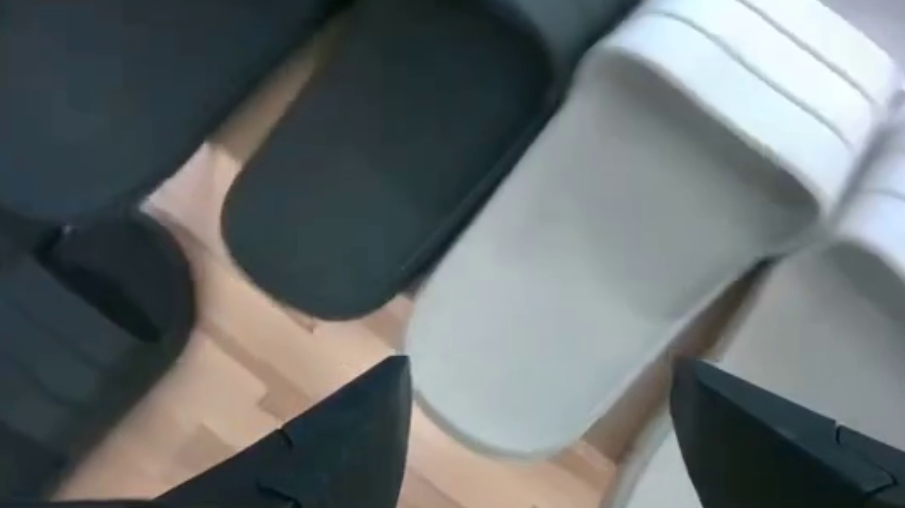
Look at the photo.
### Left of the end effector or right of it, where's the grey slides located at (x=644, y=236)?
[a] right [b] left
a

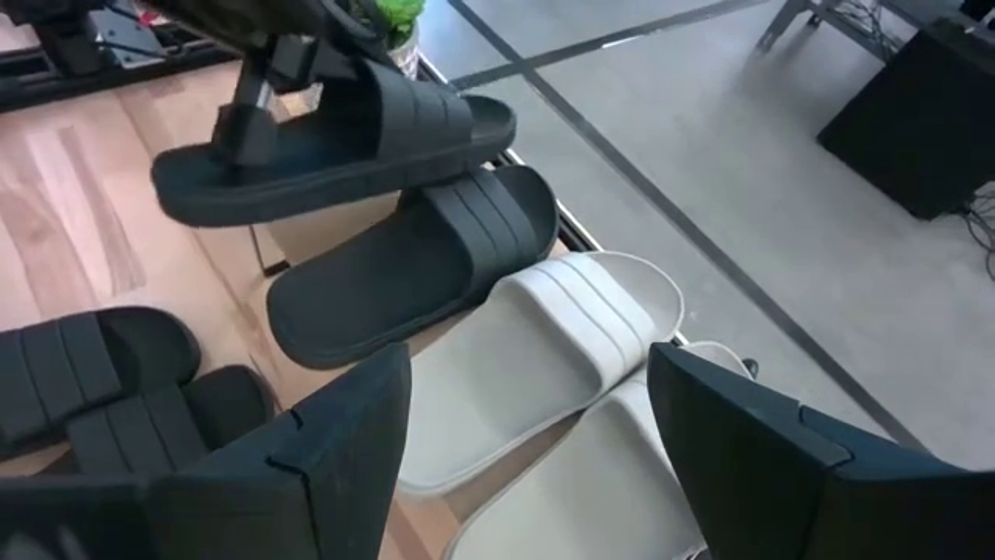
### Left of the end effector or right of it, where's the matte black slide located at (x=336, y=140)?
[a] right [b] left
b

